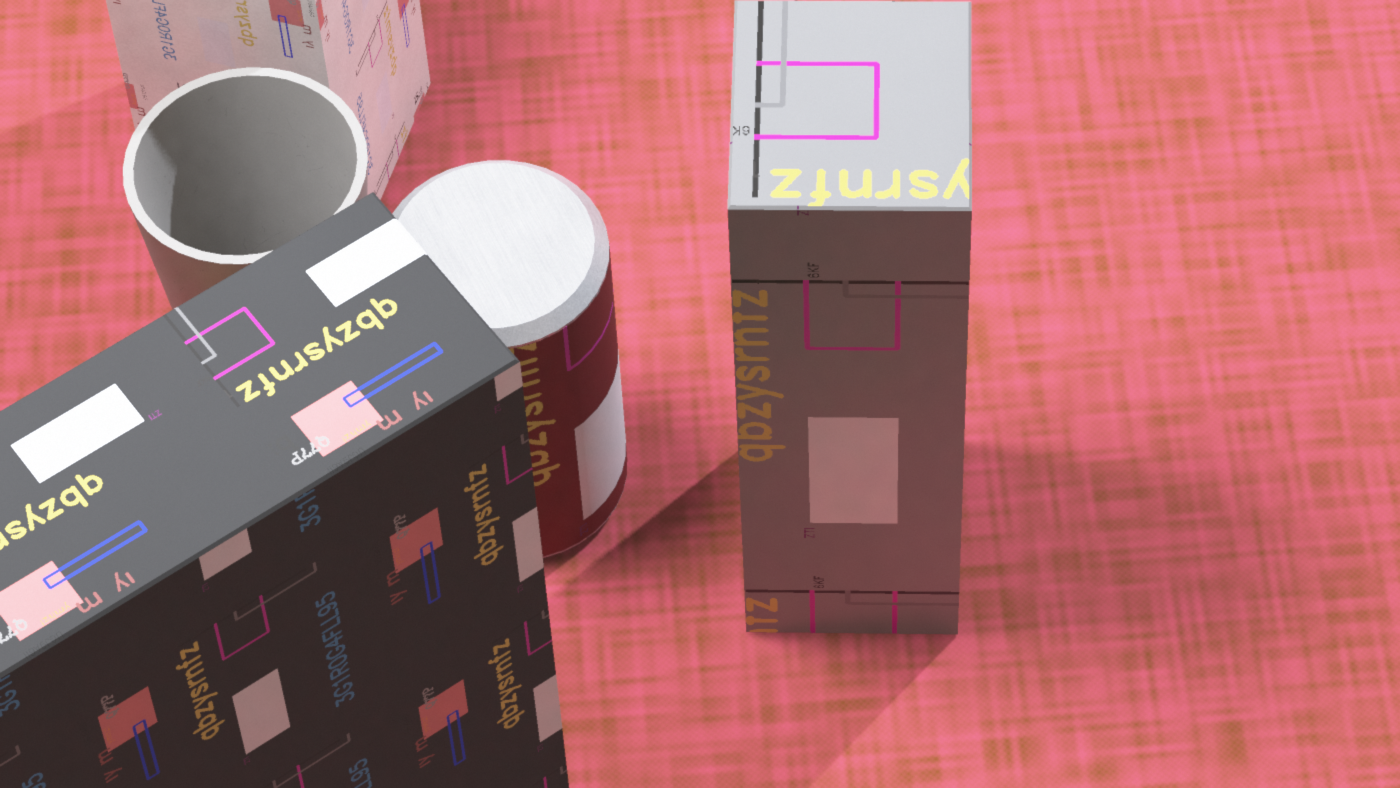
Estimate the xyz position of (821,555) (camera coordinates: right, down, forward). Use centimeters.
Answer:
(3.5, 4.7, 128.7)

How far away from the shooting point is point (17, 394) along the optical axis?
4.534 ft

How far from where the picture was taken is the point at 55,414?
1.00m

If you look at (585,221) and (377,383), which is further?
(585,221)

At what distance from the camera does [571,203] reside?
4.150ft

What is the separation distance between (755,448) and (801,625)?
0.10 m

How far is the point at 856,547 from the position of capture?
4.209ft

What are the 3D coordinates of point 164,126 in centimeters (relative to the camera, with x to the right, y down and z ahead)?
(-15.8, -7.9, 130.6)

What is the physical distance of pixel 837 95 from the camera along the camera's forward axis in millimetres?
1165

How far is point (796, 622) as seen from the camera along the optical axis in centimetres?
131.9

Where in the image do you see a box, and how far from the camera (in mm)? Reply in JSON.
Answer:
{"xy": [851, 310], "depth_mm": 1183}

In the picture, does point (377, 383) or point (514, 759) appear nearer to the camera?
point (377, 383)

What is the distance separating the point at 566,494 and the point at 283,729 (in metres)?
0.27

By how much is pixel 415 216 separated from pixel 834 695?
0.19 metres

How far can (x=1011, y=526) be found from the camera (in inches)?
52.89

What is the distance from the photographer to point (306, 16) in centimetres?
130.8

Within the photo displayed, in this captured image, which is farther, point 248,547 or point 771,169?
point 771,169

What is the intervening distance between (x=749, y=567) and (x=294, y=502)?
1.064ft
